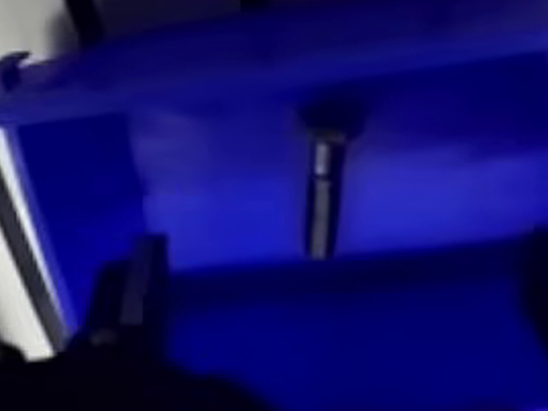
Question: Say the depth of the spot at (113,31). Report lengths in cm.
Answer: 22.2 centimetres

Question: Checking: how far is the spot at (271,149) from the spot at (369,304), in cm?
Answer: 5.5 centimetres

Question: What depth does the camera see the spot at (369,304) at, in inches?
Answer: 9.1 inches

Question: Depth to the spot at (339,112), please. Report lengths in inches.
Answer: 8.8 inches

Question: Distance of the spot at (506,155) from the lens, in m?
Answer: 0.224 metres

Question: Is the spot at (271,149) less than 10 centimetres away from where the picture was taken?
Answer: no

